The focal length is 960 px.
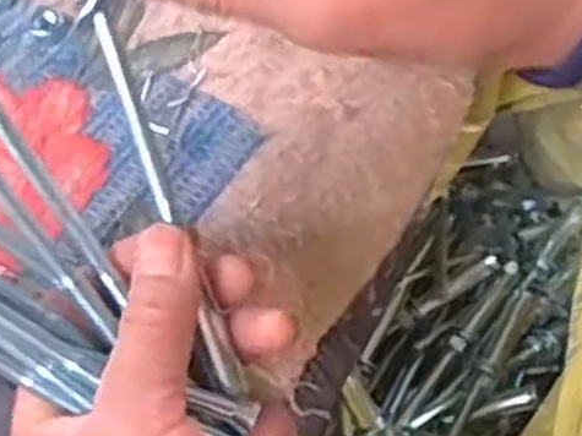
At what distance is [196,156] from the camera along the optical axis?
343mm

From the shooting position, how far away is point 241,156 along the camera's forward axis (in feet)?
1.136

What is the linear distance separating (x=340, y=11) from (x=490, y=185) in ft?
1.062

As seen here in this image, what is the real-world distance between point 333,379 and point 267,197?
0.300 feet

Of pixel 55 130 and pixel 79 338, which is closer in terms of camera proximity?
pixel 79 338

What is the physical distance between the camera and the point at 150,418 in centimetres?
24.5

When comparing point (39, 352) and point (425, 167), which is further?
point (425, 167)

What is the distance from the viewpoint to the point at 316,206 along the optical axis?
36.0 centimetres

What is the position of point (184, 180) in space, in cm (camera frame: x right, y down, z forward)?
(-3.8, -1.3, 33.8)

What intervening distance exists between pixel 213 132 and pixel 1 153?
0.266ft

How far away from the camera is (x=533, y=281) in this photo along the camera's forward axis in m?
0.508

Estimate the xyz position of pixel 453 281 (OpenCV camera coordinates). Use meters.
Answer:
(0.082, 0.032, 0.496)

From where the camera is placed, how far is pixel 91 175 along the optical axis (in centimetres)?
34.2

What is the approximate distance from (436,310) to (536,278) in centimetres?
6.0

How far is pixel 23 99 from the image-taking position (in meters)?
0.363

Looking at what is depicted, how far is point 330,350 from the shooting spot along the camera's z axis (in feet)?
1.297

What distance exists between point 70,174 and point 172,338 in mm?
109

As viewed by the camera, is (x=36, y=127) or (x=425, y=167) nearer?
(x=36, y=127)

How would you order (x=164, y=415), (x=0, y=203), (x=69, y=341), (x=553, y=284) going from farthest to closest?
1. (x=553, y=284)
2. (x=0, y=203)
3. (x=69, y=341)
4. (x=164, y=415)

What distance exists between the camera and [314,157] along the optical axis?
35.7cm

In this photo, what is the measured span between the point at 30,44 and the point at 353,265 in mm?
157

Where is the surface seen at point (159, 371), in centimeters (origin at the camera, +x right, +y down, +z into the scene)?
(-3.4, 4.0, 25.1)

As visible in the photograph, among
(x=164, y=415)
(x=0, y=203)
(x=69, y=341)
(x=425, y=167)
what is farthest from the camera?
(x=425, y=167)
